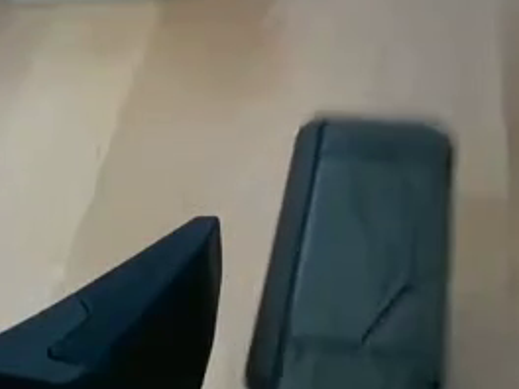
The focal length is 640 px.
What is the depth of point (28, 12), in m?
0.285
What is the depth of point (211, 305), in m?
0.098
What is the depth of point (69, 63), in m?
0.262
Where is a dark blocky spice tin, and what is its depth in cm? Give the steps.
Location: (354, 268)
Endpoints: (271, 257), (447, 278)
Size in pixels = sqrt((447 - 271)**2 + (278 - 257)**2) = 177 px
Physical size ~ 3.1 cm
Depth = focal length * physical size / size in pixels = 640 * 3.1 / 177 = 11.2 cm
